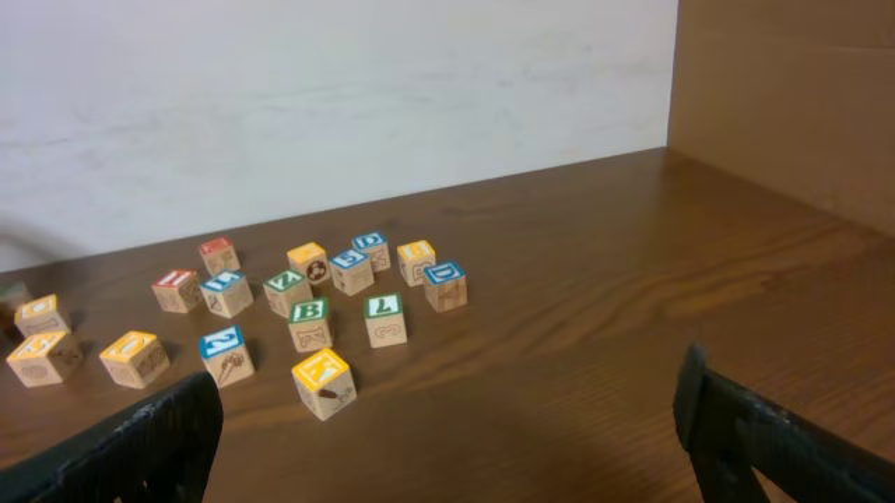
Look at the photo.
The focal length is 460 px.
Query: fingertips to the yellow block at (325,365), forward component along the gripper's axis only?
Options: 111 millimeters | 177 millimeters
Result: 177 millimeters
Query: The yellow lettered cube at (45,358): still ahead of the fingertips after they advance 430 millimeters in the direction they face?
Options: No | Yes
Result: No
Query: left shift needed to align gripper with the yellow block at (325,365)?
Options: Yes | No
Result: Yes
Query: Side offset from my fingertips to the yellow lettered cube at (45,358)?
Options: right 309 millimeters | left 309 millimeters
Result: left 309 millimeters
